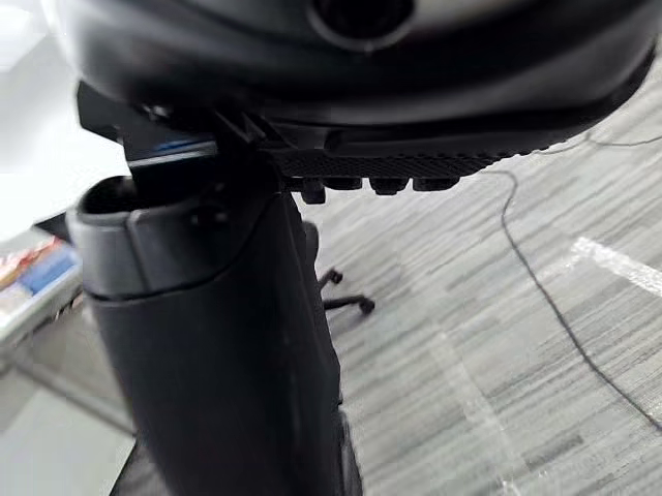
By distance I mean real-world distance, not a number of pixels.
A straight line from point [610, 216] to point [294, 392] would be 120.9cm long.
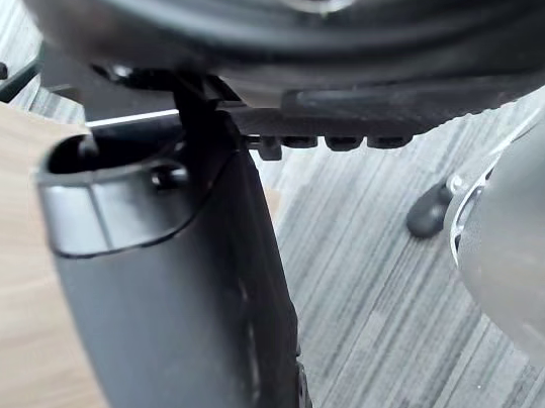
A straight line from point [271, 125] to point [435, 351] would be 62.3cm long.
